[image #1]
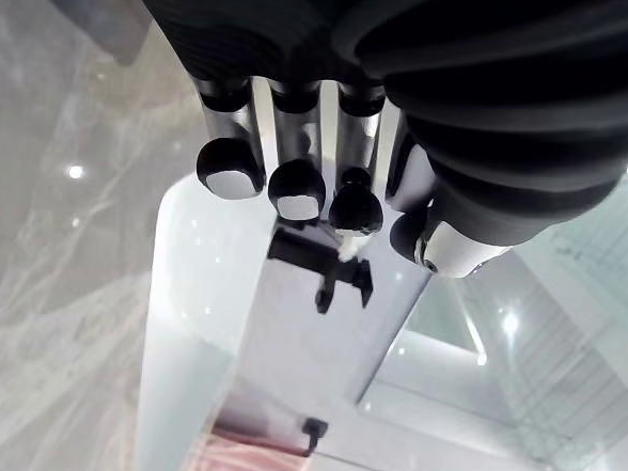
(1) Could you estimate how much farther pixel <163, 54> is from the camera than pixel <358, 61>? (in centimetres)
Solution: Pixel <163, 54> is farther by 3.3 cm.
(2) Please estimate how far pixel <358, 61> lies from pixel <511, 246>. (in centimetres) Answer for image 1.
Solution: Somewhere around 5.3 cm.
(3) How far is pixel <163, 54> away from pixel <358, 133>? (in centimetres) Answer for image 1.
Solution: Estimated: 6.3 cm.
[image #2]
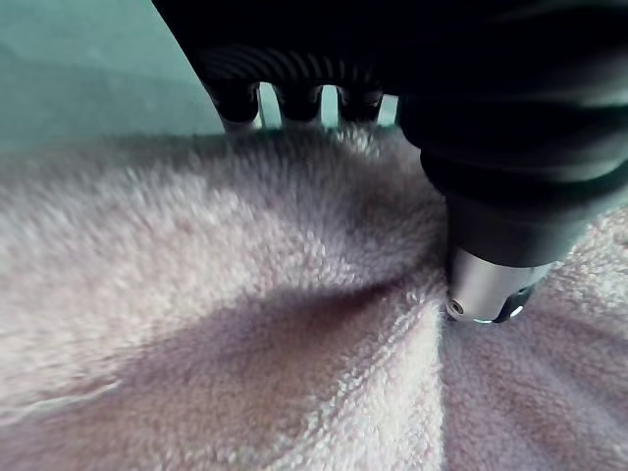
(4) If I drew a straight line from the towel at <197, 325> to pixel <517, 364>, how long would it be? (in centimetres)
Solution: approx 11.5 cm
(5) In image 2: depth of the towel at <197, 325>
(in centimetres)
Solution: Roughly 10.2 cm from the viewpoint.
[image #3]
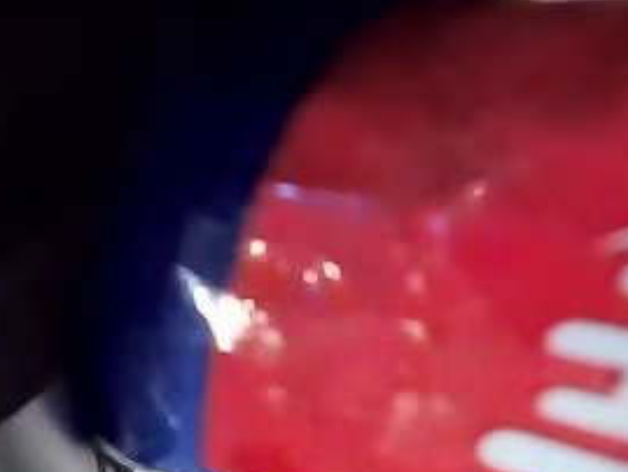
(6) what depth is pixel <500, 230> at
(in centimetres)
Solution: Pixel <500, 230> sits about 5.7 cm away.
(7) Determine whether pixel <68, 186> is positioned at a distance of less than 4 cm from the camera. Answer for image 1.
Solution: no
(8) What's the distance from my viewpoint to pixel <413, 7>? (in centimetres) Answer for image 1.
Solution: About 4.9 cm.
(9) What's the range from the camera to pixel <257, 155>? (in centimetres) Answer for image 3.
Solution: It's about 6.2 cm away.
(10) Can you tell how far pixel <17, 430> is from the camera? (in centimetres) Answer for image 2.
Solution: Maybe 8.0 cm.
